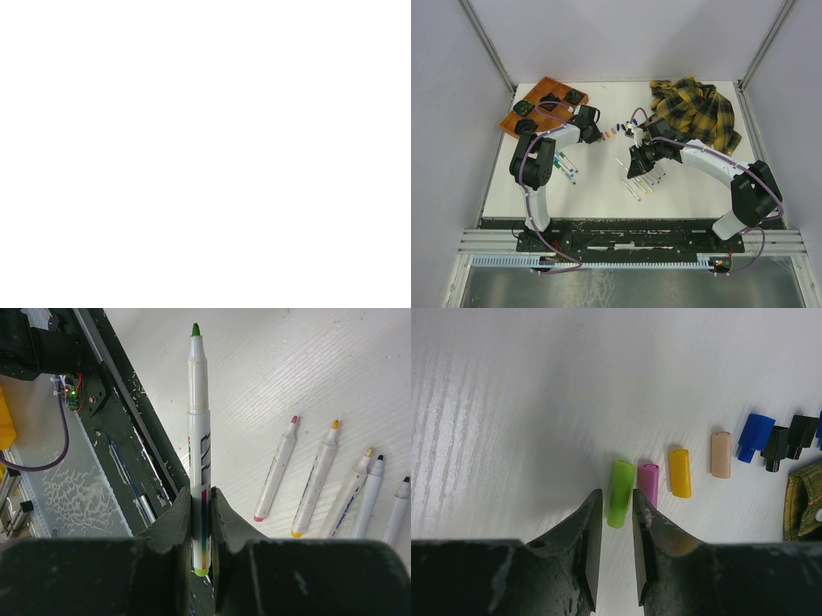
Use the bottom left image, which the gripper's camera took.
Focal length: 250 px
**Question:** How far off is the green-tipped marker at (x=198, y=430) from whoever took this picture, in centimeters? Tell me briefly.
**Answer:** Along the camera's viewing axis, the green-tipped marker at (x=198, y=430) is 10.7 cm out.

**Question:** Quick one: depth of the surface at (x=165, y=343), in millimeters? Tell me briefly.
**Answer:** The surface at (x=165, y=343) is at a depth of 300 mm.

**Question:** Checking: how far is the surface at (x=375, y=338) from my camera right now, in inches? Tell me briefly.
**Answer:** Measured from the camera, the surface at (x=375, y=338) is 7.1 in away.

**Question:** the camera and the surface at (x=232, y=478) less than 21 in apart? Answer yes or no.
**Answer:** Yes.

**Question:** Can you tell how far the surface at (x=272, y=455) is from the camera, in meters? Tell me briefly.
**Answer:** The z-distance from the camera to the surface at (x=272, y=455) is 0.243 m.

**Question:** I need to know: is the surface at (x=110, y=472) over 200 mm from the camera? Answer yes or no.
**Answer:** Yes.

